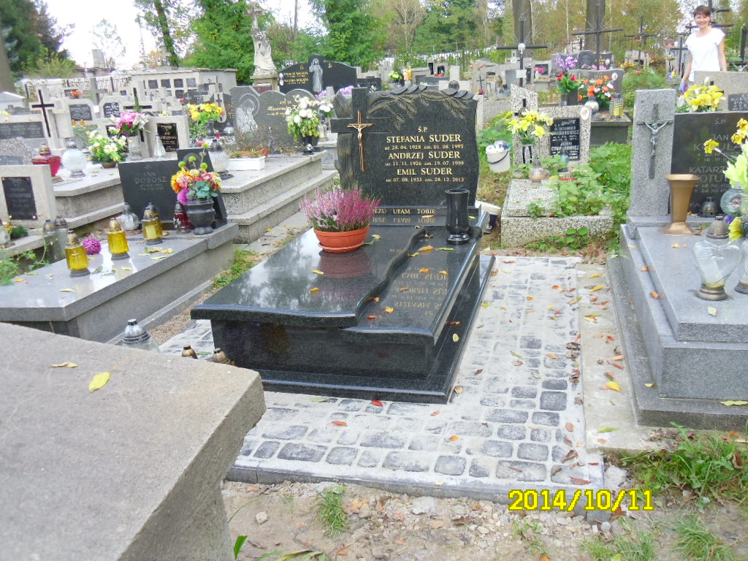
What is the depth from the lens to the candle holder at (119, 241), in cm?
360.5
